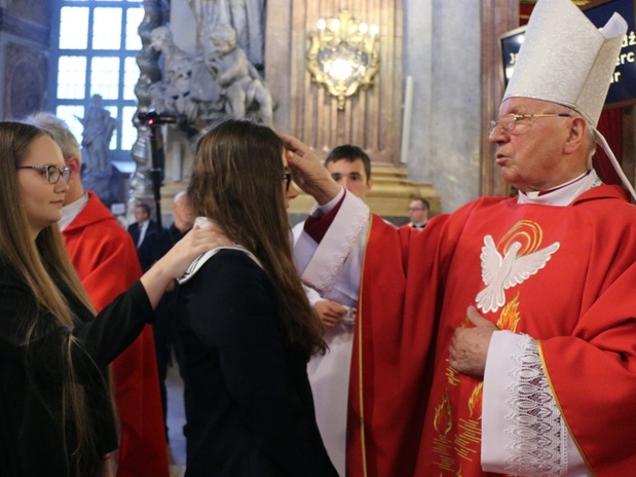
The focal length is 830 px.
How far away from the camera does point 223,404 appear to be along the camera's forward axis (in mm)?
1747

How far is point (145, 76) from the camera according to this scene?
27.7 feet

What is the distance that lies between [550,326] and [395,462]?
641 millimetres

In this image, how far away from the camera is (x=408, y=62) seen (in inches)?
277

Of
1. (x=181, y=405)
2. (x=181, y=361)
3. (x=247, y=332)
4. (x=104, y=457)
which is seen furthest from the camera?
(x=181, y=405)

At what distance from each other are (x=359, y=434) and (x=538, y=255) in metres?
0.72

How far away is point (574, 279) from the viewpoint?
79.2 inches

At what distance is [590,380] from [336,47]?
5.36m

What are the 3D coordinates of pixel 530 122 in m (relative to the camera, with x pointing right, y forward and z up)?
(0.57, 2.21, 0.31)

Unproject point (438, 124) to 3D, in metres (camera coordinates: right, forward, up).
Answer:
(1.02, 7.08, 0.97)

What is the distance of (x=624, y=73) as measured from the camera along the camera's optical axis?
20.1 feet

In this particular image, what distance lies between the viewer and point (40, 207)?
6.71 feet

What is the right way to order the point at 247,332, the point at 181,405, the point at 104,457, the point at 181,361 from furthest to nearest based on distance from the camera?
the point at 181,405, the point at 181,361, the point at 104,457, the point at 247,332

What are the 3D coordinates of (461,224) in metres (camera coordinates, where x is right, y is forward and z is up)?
(0.42, 2.44, 0.04)

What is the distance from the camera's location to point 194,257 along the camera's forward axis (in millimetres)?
1806

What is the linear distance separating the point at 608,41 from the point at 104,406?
5.56ft

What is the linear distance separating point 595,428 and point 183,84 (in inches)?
225

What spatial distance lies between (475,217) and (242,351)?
3.29 ft

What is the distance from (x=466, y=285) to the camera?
7.46 feet

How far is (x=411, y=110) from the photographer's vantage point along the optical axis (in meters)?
6.94

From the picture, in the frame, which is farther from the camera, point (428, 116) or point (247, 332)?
point (428, 116)

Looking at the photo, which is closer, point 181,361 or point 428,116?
point 181,361

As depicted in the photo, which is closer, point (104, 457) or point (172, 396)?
point (104, 457)
